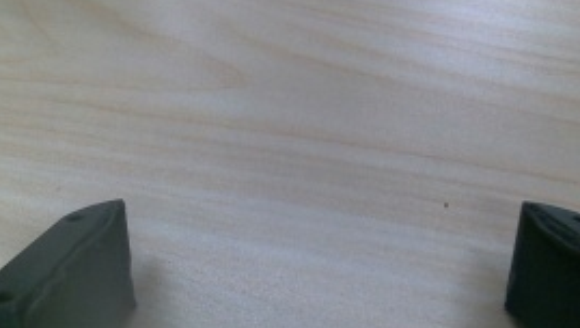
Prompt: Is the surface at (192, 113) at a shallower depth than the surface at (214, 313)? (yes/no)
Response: no

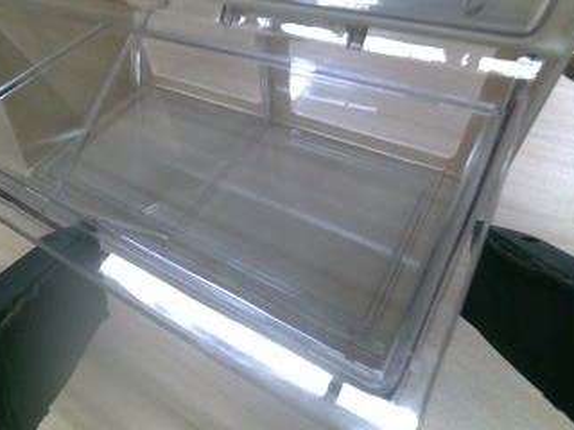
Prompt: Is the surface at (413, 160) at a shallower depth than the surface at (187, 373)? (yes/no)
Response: no

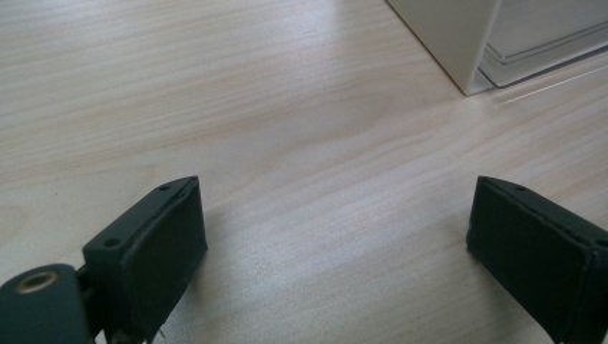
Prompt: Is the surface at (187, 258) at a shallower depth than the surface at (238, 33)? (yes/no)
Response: yes

